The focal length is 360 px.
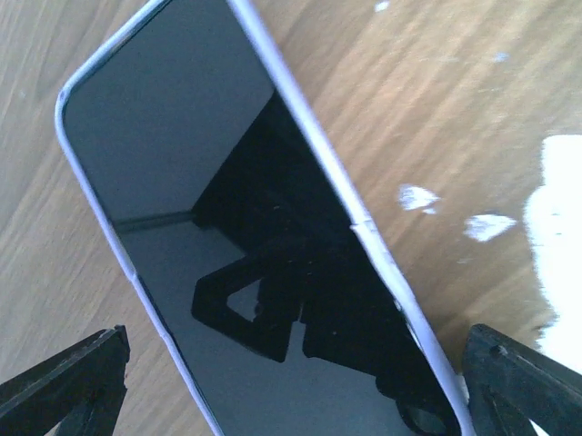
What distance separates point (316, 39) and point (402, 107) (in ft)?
0.10

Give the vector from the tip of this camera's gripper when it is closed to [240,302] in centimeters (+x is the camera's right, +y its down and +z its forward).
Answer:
(-1.7, -0.7, 2.3)

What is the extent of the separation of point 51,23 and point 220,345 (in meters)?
0.13

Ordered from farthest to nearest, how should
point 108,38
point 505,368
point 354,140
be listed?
1. point 108,38
2. point 354,140
3. point 505,368

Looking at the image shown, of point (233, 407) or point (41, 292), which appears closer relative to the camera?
point (233, 407)

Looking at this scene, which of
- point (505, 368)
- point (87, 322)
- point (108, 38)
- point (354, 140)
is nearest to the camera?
point (505, 368)

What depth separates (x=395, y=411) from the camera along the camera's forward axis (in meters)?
0.11

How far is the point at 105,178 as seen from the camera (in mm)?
128

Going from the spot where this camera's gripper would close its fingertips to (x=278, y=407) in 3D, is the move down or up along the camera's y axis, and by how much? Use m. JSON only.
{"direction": "down", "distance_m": 0.029}

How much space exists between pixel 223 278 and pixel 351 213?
0.158ft

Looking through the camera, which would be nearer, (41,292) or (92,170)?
(92,170)

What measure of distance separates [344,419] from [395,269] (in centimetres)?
5.2

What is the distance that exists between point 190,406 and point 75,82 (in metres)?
0.12

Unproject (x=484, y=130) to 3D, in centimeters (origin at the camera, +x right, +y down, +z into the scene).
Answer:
(4.8, -2.3, 8.8)

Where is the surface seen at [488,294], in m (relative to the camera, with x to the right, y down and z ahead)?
(0.053, 0.019, 0.094)

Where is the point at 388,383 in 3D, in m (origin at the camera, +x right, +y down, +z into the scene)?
(0.030, 0.048, 0.106)

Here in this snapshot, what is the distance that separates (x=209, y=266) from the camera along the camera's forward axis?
12.0 cm

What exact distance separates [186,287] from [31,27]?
0.364 ft

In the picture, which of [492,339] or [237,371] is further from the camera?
[237,371]

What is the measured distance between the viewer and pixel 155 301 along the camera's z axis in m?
0.13

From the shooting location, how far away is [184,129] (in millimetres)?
114

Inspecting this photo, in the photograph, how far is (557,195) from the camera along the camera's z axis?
0.279ft

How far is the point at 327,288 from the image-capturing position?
0.11 m

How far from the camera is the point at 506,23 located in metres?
0.08

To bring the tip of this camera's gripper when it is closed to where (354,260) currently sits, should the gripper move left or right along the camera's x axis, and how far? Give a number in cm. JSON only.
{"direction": "right", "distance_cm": 1.8}

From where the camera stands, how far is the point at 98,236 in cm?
13.5

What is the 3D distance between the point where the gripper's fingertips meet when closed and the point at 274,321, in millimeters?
21
